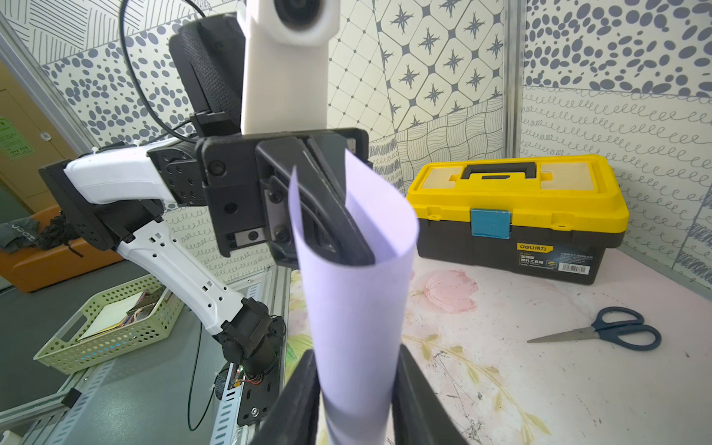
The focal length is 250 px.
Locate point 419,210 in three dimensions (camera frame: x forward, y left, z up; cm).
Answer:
(53.6, -14.3, 1.3)

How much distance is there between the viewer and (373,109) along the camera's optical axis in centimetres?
63.5

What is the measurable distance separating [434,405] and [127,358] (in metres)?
0.873

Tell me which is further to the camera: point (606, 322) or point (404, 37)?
point (404, 37)

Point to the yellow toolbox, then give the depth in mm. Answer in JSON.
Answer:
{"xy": [516, 193], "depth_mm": 435}

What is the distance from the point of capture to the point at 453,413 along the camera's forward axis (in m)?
0.367

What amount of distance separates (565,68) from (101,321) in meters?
1.332

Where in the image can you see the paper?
[354, 308]

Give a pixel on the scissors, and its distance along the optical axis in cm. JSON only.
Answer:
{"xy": [612, 332], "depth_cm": 38.3}

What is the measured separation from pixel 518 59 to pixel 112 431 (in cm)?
118.3

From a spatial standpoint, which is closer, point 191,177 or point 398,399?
point 398,399

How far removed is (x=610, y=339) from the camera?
1.245 feet

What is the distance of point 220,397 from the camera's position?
48.3 cm

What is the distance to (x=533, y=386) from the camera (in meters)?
0.365

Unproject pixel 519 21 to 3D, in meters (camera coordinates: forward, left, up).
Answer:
(0.592, -0.398, 0.435)

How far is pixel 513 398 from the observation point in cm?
36.1

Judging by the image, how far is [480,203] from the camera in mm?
469

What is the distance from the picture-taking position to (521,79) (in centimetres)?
64.9

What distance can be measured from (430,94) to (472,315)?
0.504 metres

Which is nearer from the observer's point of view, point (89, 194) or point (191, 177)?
point (191, 177)
